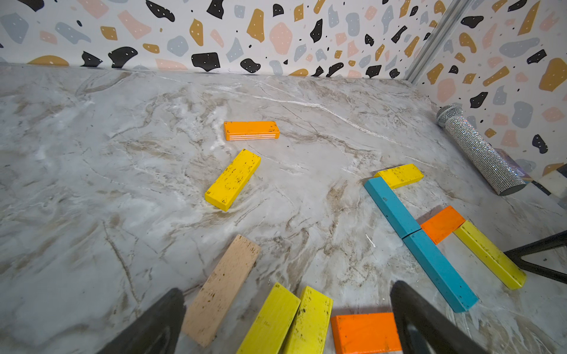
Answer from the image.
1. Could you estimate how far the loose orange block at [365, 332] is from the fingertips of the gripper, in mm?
145 millimeters.
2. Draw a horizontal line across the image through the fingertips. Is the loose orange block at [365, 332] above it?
No.
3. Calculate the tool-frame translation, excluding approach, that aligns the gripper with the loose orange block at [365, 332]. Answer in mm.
80 millimeters right, 112 millimeters down.
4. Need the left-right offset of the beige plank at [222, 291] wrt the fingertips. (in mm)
52 millimeters left.
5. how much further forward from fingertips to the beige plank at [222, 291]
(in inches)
2.2 inches.
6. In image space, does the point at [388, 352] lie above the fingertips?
No.
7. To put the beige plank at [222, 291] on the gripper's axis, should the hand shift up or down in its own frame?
Down.
